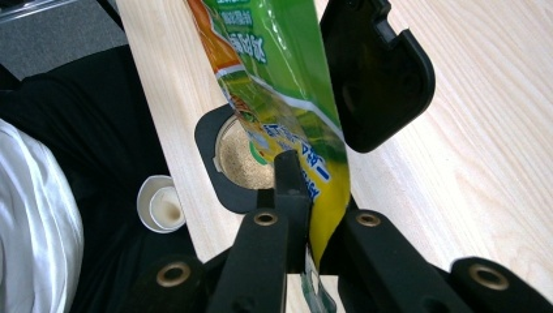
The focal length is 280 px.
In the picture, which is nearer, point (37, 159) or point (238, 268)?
point (238, 268)

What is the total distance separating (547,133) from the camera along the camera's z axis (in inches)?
10.51

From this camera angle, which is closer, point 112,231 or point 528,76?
point 528,76

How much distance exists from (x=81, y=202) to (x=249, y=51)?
31.4 centimetres

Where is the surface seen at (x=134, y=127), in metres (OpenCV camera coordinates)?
(-0.191, -0.039, 0.382)

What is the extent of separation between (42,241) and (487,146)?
44.0 centimetres

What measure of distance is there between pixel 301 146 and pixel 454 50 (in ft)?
0.947

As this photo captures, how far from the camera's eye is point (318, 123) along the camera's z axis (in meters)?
0.077

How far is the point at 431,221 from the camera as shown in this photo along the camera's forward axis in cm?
24.7

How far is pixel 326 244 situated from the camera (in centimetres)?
7.8

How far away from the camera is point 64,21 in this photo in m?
1.067

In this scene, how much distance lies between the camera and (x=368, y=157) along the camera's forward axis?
265mm

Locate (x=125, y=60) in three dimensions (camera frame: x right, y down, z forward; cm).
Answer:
(-21.5, -13.7, 40.3)

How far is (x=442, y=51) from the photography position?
0.965ft

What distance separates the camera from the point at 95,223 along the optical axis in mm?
319

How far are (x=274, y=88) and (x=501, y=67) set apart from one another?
31.4cm

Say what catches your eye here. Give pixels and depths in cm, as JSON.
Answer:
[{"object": "small white cup", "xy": [162, 206], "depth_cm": 40.6}]

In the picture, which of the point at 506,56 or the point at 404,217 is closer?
the point at 404,217
